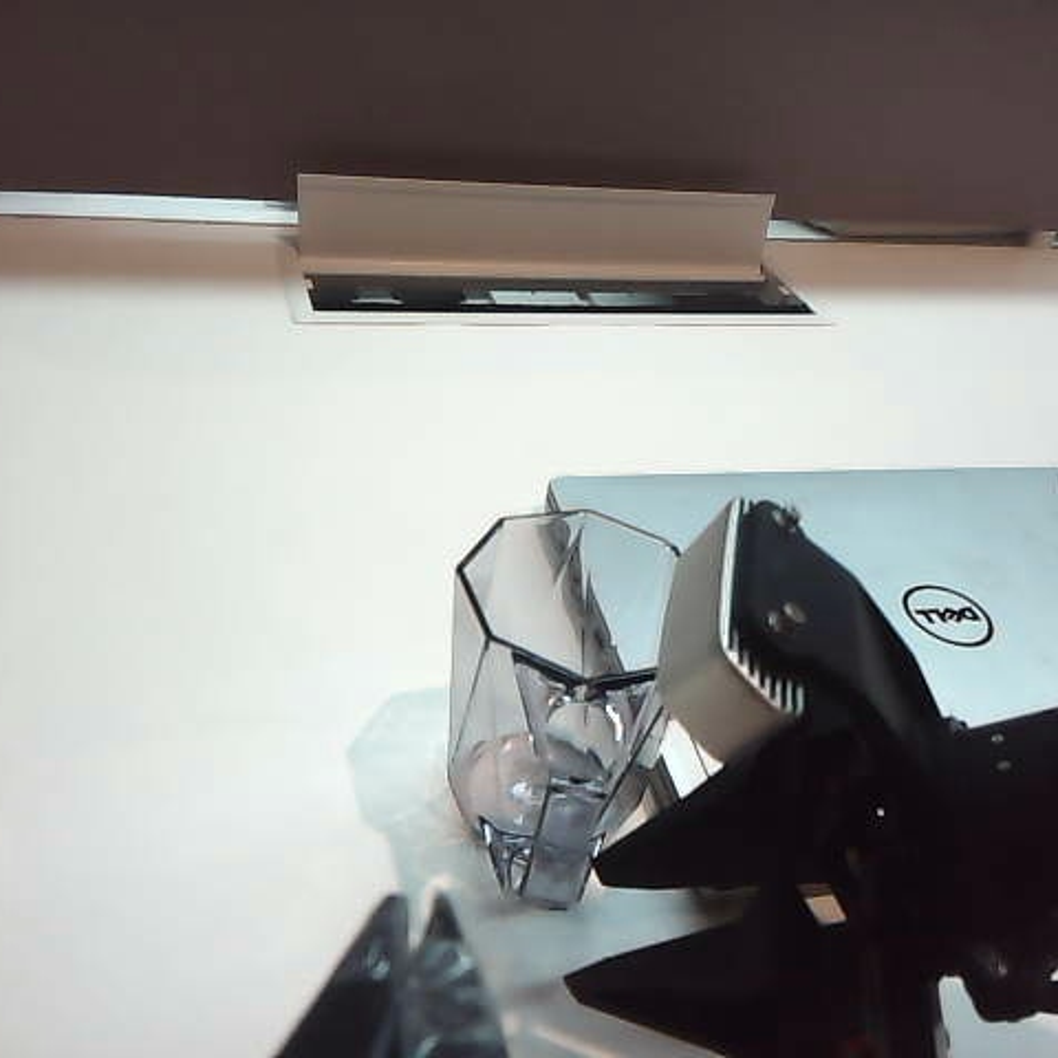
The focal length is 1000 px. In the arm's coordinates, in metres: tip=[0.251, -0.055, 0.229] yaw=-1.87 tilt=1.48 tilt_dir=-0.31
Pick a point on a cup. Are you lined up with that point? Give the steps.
Cup: pixel (552, 706)
Spot straight below the gripper: below the picture
Gap right in the picture ≈ 0.030 m
Gap up in the picture ≈ 0.146 m
Picture right, in the arm's axes = (cos(yaw), sin(yaw)) = (cos(-1.87), sin(-1.87)) = (-0.295, -0.956)
Picture up, in the arm's axes = (-sin(yaw), cos(yaw)) = (0.956, -0.295)
Move = gap right * picture right + gap up * picture up = 0.030 * (-0.295, -0.956) + 0.146 * (0.956, -0.295) = (0.131, -0.072) m
New position = tip + move = (0.251, -0.055) + (0.131, -0.072) = (0.382, -0.127) m
Length of the move = sqrt(0.131^2 + (-0.072)^2) = 0.149 m
Lined up (within 0.02 m)? 0.149 >= 0.02, so no
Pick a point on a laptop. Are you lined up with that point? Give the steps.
Laptop: pixel (937, 598)
Spot straight below the gripper: below the picture
Gap right in the picture ≈ 0.220 m
Gap up in the picture ≈ 0.310 m
Picture right, in the arm's axes = (cos(yaw), sin(yaw)) = (cos(-1.87), sin(-1.87)) = (-0.295, -0.956)
Picture up, in the arm's axes = (-sin(yaw), cos(yaw)) = (0.956, -0.295)
Move = gap right * picture right + gap up * picture up = 0.220 * (-0.295, -0.956) + 0.310 * (0.956, -0.295) = (0.231, -0.302) m
New position = tip + move = (0.251, -0.055) + (0.231, -0.302) = (0.482, -0.357) m
Length of the move = sqrt(0.231^2 + (-0.302)^2) = 0.380 m
Lined up (within 0.02 m)? 0.380 >= 0.02, so no
